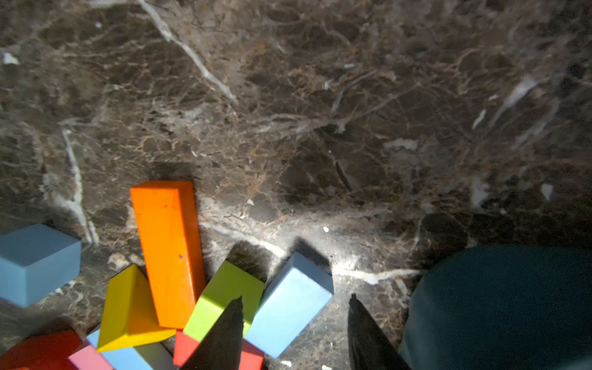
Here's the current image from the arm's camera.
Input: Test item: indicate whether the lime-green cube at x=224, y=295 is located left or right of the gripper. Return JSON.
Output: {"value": "left"}
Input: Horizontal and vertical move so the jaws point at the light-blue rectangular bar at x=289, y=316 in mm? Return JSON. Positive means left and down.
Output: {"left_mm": 3, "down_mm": 28}
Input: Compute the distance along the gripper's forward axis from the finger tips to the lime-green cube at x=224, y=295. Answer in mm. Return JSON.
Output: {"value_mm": 15}
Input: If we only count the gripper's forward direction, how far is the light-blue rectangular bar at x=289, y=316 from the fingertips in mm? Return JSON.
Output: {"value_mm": 16}
